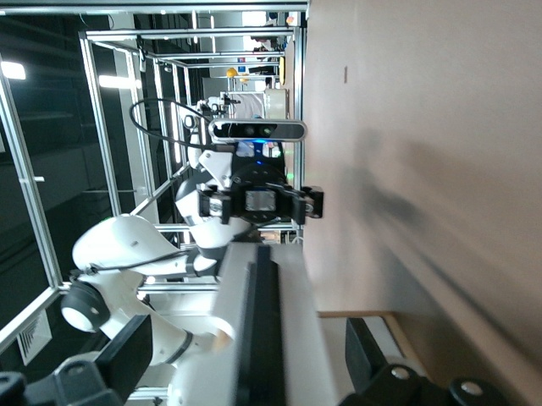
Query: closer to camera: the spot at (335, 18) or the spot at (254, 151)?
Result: spot at (254, 151)
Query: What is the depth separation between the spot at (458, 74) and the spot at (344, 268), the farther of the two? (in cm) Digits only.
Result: 39.9
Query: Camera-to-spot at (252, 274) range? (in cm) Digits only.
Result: 24.8
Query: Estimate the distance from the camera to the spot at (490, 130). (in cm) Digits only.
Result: 20.7
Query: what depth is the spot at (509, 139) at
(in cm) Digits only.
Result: 19.2
